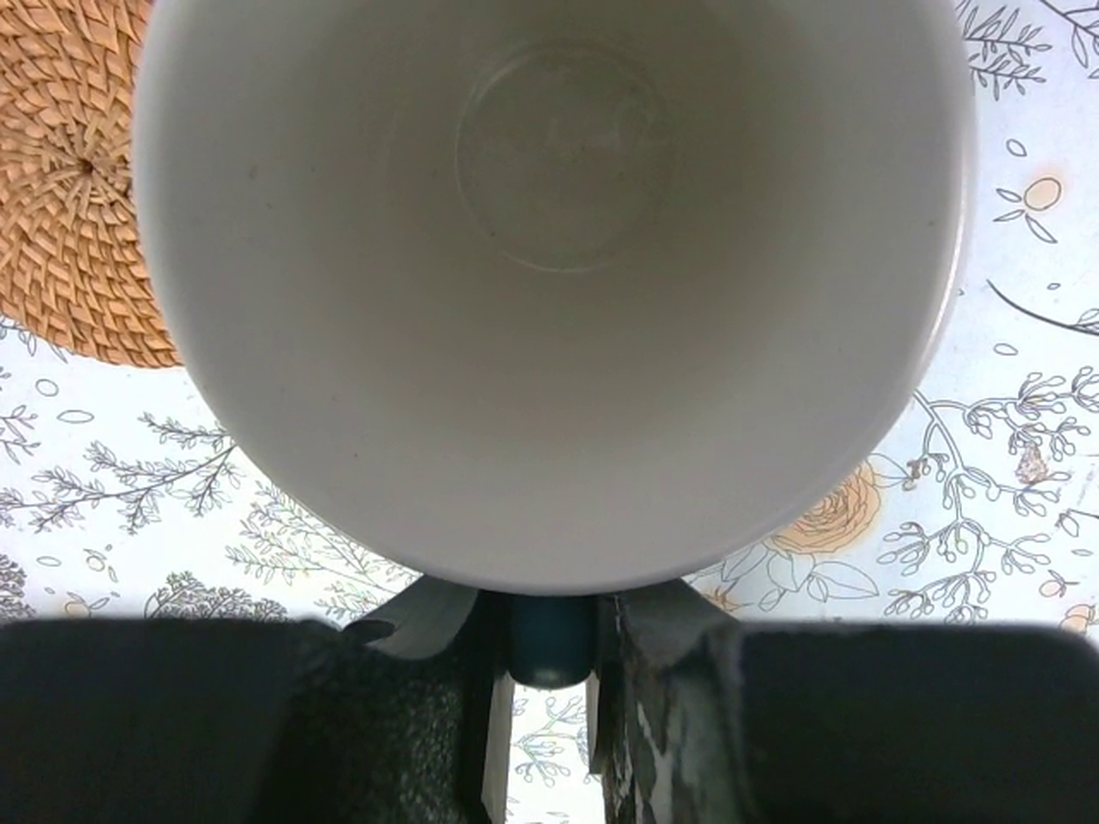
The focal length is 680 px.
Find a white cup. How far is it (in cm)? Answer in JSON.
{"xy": [555, 290], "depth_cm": 14.1}
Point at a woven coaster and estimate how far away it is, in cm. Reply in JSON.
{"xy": [74, 278], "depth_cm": 18.0}
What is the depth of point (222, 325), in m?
0.074
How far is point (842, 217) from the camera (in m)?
0.081
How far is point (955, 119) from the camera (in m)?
0.065
